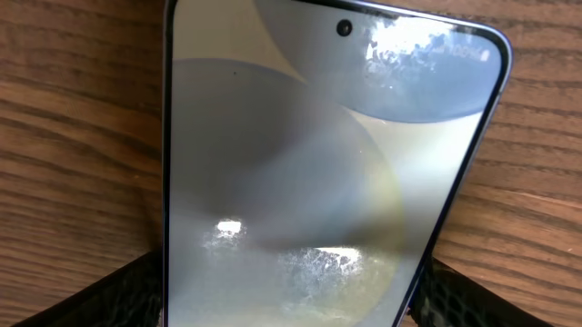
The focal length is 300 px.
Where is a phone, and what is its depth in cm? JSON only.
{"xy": [332, 95], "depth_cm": 6.7}
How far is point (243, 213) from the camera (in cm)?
7.9
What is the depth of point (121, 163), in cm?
8.3
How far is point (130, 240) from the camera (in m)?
0.09
